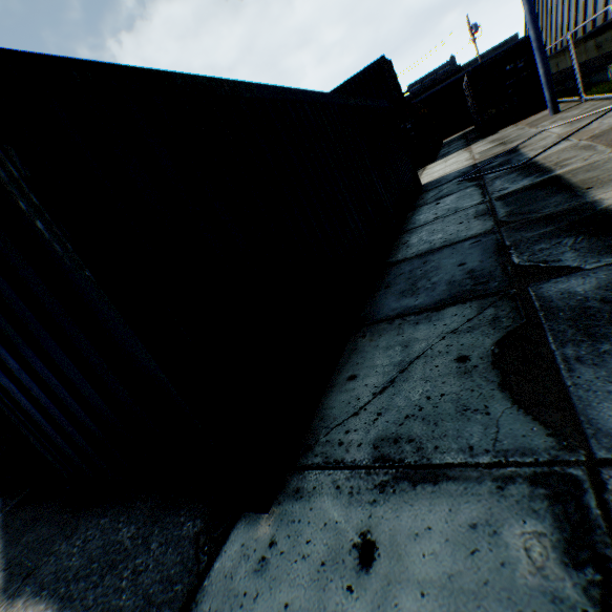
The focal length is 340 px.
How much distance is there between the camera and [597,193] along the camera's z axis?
13.9ft

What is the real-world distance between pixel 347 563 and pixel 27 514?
165 inches

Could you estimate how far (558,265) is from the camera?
10.6ft

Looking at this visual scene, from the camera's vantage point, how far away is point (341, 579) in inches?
66.6

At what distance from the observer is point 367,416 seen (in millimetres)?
2645

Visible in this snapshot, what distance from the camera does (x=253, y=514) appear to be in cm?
233

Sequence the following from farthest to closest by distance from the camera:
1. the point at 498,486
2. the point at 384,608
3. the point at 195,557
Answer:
1. the point at 195,557
2. the point at 498,486
3. the point at 384,608

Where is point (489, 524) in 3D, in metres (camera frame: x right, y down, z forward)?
(0.87, 1.02, 1.59)

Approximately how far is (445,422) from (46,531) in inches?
157

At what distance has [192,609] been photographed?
76.3 inches

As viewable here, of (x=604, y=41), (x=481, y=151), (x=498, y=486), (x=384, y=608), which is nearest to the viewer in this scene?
(x=384, y=608)

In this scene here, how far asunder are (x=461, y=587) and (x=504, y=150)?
1196 cm

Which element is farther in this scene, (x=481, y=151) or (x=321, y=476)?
(x=481, y=151)

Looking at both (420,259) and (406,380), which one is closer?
(406,380)

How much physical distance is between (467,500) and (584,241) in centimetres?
307

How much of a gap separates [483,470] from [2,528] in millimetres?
5176

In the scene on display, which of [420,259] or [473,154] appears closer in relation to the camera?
[420,259]

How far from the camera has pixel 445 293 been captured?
383 centimetres

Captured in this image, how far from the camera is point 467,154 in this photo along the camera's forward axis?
13342mm

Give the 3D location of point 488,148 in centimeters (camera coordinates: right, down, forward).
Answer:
(672, -580, 1216)

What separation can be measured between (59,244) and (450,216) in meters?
6.49

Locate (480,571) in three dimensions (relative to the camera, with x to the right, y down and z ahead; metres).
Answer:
(0.75, 1.13, 1.45)

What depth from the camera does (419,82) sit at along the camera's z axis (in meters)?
52.9
